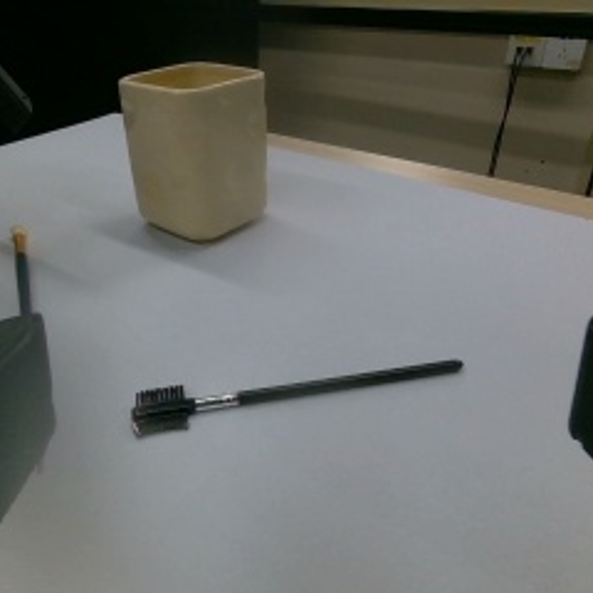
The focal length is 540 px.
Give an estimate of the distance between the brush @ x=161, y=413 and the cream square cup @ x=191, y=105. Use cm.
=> Somewhere around 19.7 centimeters.
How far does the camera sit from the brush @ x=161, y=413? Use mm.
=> Around 246 millimeters.
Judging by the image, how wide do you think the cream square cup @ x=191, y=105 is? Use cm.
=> It's about 9.8 centimeters across.
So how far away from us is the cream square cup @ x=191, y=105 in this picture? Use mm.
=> Roughly 338 millimeters.
